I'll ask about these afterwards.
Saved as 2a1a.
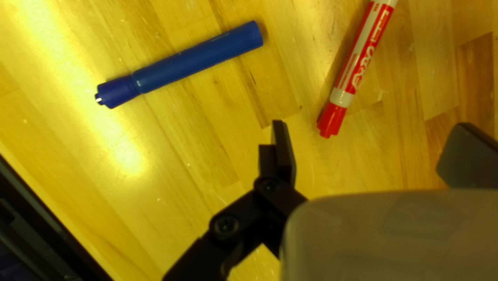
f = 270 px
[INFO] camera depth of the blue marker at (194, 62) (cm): 18.4
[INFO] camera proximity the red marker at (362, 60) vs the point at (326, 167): red marker at (362, 60)
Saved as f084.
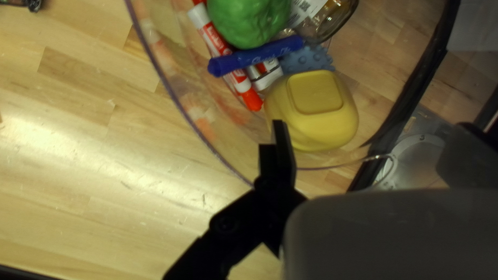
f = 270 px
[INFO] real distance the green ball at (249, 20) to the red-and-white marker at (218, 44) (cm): 4.1
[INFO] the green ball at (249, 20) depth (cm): 21.9
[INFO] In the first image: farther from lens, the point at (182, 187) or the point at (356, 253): point at (182, 187)
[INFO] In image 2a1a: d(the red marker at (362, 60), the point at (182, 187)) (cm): 17.5
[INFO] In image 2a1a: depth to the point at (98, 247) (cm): 24.3
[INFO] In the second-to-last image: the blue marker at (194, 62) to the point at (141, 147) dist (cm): 8.2
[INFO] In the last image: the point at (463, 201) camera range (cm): 7.5
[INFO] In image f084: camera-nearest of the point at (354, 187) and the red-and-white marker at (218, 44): red-and-white marker at (218, 44)
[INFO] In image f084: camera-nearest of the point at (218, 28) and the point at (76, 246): point at (218, 28)
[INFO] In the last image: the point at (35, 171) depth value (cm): 36.8
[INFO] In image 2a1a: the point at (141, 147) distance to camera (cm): 21.6
